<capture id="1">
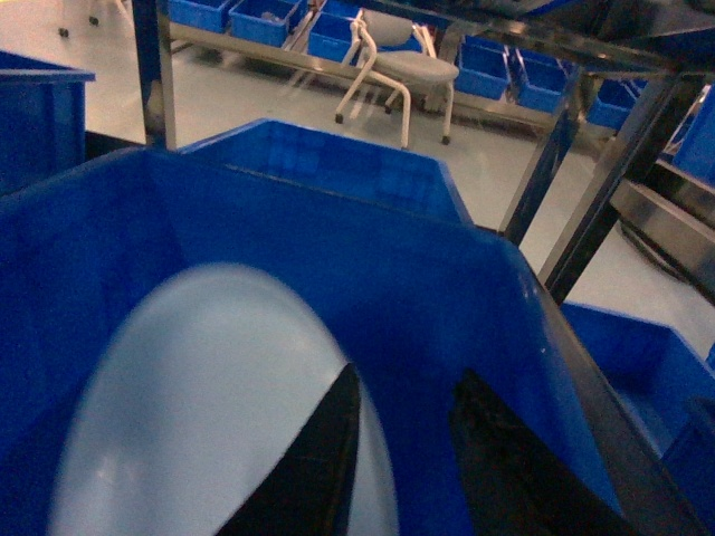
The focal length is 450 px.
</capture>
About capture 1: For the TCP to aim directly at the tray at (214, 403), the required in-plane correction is 8 cm to the left and 7 cm down.
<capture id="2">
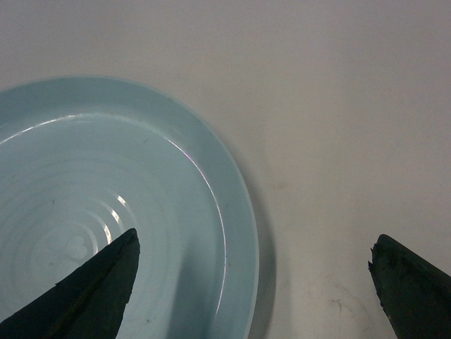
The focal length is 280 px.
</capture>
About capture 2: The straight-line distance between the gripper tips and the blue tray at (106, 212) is 8 cm.
